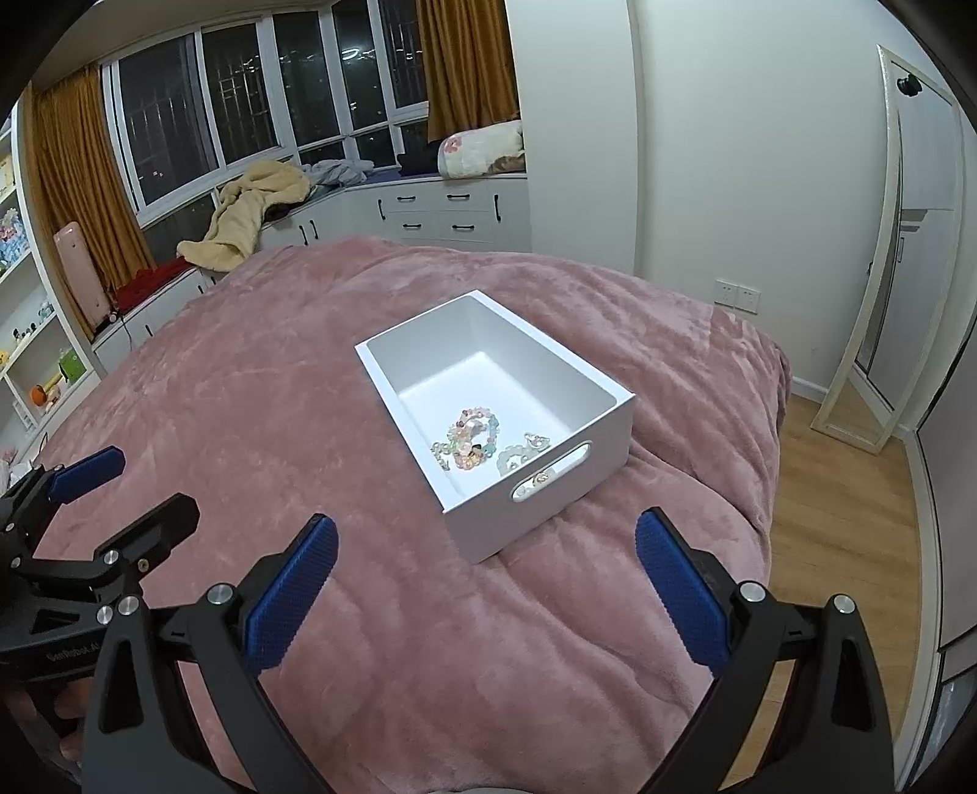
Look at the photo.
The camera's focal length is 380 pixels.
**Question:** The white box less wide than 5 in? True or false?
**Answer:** False.

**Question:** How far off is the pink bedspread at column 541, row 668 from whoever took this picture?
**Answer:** 8.8 in.

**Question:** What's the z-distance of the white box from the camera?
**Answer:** 21.4 in.

